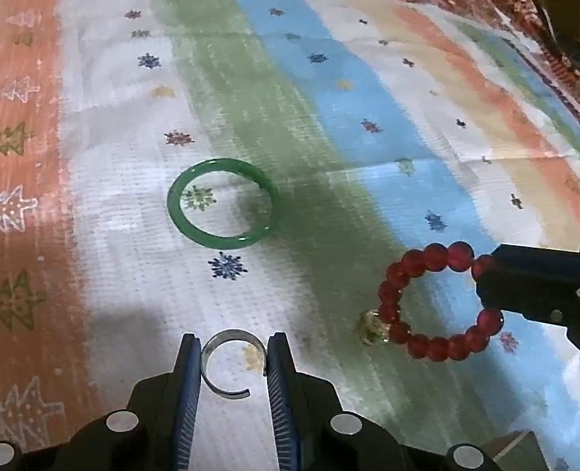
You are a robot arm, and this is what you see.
1. Which is farther out, point (507,324) or point (238,453)?
point (507,324)
2. Please estimate how far point (176,326) lies from point (238,453). Answer in centimeters. Roughly is fine. Digits only.
8
3. Camera-wise, point (330,87) or point (176,326), which is closer?
point (176,326)
4. Kindly provide the distance between point (23,59) and point (507,324). Answer in centimeters. Roughly is fine. Digits only.
49
